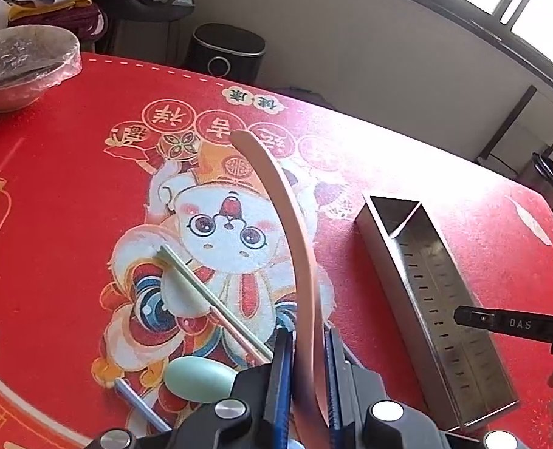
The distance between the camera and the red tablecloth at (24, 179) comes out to 33.3 cm.
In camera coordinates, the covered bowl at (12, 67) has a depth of 34.8 cm.
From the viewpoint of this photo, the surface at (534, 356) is 38.6 cm away.
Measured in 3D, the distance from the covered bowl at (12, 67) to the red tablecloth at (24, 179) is 15.9 cm.
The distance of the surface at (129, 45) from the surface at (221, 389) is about 123.1 cm.
